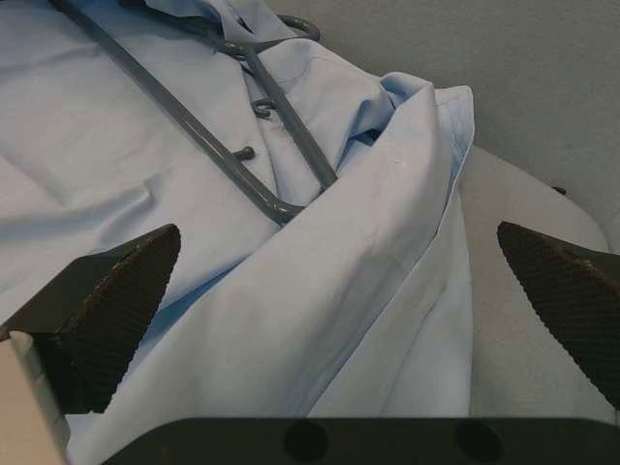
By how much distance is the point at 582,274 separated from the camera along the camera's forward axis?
0.09m

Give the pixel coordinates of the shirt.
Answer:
(117, 174)

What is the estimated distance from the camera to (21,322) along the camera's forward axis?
0.248ft

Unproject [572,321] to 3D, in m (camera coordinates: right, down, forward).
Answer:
(0.070, 0.022, 0.098)

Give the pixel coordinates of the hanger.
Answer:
(195, 131)

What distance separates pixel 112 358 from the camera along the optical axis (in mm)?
90

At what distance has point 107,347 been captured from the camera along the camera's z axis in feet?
0.29

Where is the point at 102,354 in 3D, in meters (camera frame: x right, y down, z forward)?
(-0.046, 0.027, 0.086)

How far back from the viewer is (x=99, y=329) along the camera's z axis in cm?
8.4

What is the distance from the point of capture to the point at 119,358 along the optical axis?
3.65 inches

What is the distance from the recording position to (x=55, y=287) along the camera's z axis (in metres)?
0.09

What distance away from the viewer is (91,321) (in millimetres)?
81
